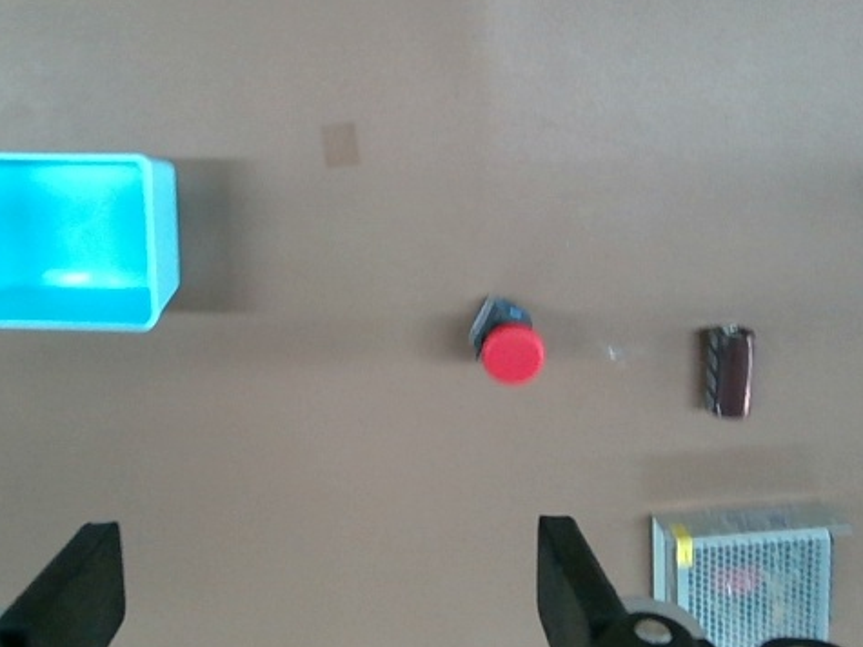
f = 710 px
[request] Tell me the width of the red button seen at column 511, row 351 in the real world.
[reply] 3.8 centimetres
